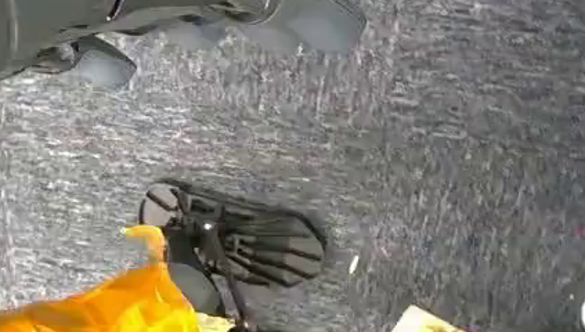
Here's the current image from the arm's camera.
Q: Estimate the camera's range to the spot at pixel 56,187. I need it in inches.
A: 30.2 in
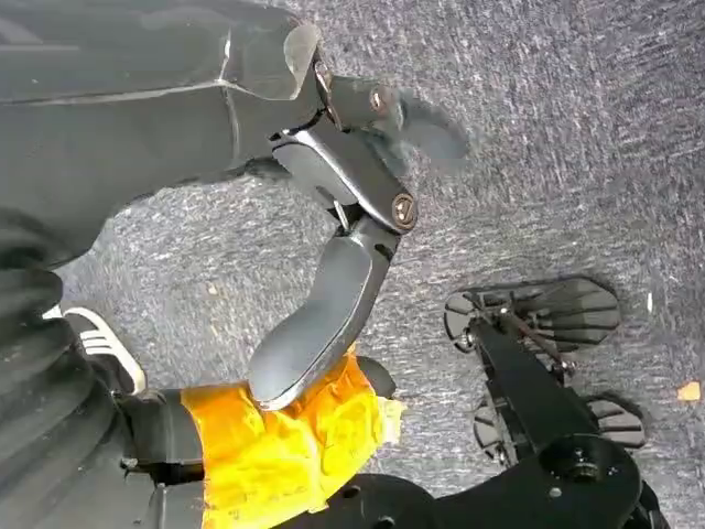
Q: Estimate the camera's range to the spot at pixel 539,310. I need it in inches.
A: 23.7 in
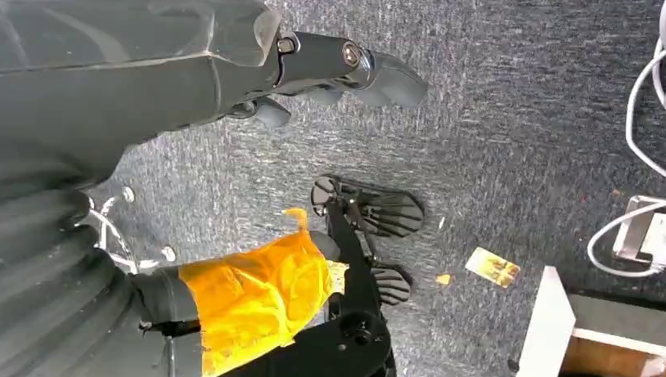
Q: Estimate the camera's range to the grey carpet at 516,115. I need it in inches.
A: 22.2 in
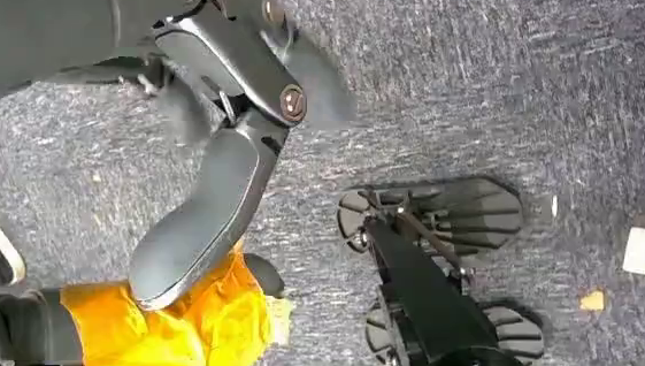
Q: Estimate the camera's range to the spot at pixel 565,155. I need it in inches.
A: 22.8 in
